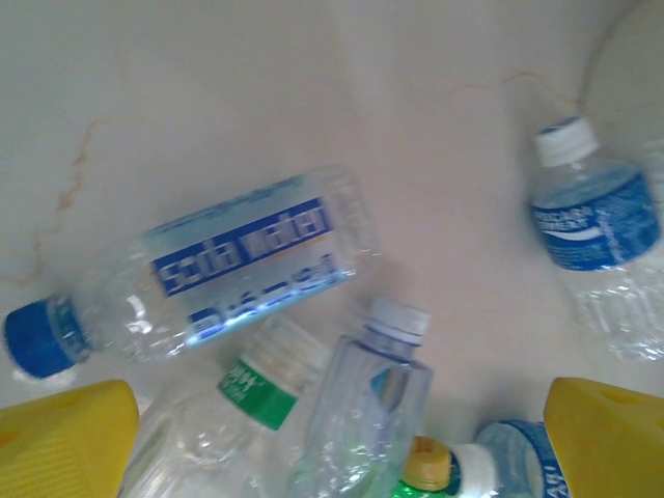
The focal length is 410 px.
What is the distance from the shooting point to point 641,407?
74mm

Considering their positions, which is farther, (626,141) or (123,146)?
(626,141)

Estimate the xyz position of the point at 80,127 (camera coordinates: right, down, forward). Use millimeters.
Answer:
(-123, -59, 197)

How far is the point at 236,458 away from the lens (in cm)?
23.0

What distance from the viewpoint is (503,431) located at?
0.850 ft

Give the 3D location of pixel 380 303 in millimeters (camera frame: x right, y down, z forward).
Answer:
(26, 30, 226)

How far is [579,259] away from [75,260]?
28.6cm

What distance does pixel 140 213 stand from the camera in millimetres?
208

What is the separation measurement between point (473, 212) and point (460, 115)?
6.3 cm

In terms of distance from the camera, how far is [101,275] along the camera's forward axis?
0.162 meters

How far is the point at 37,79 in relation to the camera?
0.190 m

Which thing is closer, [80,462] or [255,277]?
[80,462]

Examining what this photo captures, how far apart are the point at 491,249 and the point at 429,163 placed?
0.075 metres

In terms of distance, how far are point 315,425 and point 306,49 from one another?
0.212 meters

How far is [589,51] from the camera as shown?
29.3 centimetres

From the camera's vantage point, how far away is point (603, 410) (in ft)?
0.244

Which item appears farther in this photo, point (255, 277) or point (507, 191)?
point (507, 191)
